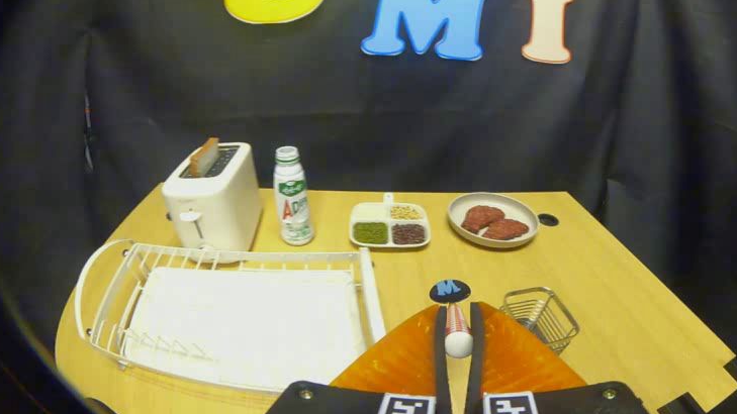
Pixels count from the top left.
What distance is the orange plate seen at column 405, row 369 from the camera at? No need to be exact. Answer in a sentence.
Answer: By my estimate, the orange plate seen at column 405, row 369 is 9 cm from the camera.
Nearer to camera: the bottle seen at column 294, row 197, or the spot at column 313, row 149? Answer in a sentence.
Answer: Comparing the bottle seen at column 294, row 197 with the spot at column 313, row 149, the nearer to the camera is the bottle seen at column 294, row 197.
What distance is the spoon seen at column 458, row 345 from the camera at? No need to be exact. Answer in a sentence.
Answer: Looking through the camera, the spoon seen at column 458, row 345 is about 11 cm away.
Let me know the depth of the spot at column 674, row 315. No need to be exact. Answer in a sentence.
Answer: The spot at column 674, row 315 appears at a camera distance of 34 cm.
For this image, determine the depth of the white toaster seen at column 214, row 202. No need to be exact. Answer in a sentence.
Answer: The distance from the camera to the white toaster seen at column 214, row 202 comes out to 43 cm.
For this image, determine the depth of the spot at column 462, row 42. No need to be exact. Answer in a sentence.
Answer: The distance from the camera to the spot at column 462, row 42 comes out to 75 cm.
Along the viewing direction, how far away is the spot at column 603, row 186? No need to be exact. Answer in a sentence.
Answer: The range from the camera to the spot at column 603, row 186 is 93 cm.
